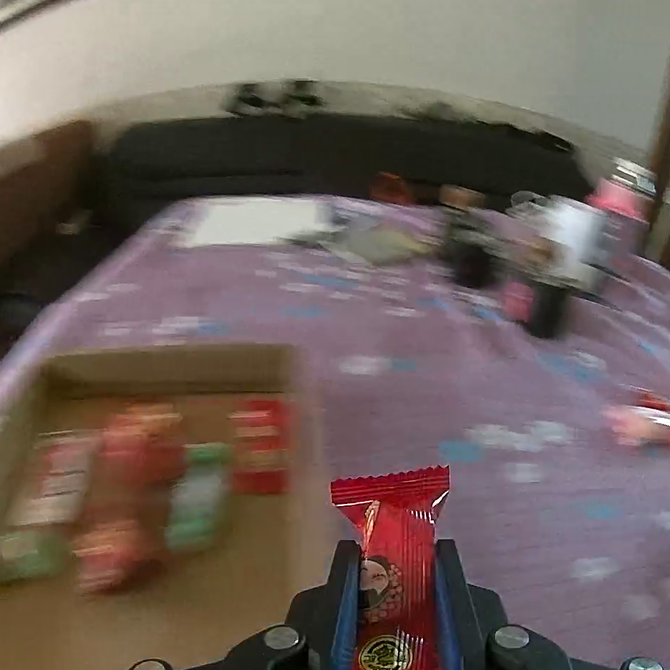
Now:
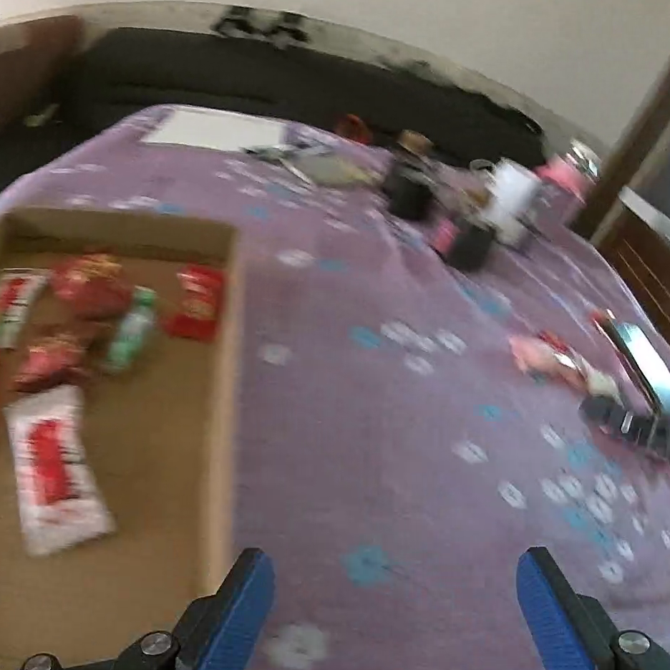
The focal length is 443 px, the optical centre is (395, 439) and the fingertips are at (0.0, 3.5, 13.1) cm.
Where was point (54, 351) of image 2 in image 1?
[114, 541]
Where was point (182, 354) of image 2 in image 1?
[256, 517]
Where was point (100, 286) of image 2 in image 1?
[152, 446]
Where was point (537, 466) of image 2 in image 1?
[660, 562]
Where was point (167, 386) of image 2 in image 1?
[247, 560]
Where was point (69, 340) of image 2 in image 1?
[127, 525]
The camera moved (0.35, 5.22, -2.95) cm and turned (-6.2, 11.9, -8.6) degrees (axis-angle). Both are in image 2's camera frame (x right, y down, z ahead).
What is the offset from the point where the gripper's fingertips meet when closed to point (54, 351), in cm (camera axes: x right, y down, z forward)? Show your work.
Same point in image 1: (114, 541)
Lens distortion: too large to triangulate
Depth ≈ 17.2 cm
Right of the camera ≈ -17.3 cm
Down from the camera ≈ -4.5 cm
Offset = (right, down, depth) - fingertips = (-17.3, -4.5, 17.2) - (0.0, 3.5, 13.1) = (-17.3, -8.0, 4.1) cm
Would the fingertips close on that exact spot? no
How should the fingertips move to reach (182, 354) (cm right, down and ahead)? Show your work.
Same point in image 1: (256, 517)
Lens distortion: too large to triangulate
Depth ≈ 23.5 cm
Right of the camera ≈ -12.4 cm
Down from the camera ≈ -5.0 cm
Offset = (right, down, depth) - fingertips = (-12.4, -5.0, 23.5) - (0.0, 3.5, 13.1) = (-12.4, -8.5, 10.4) cm
Would the fingertips close on that exact spot? no
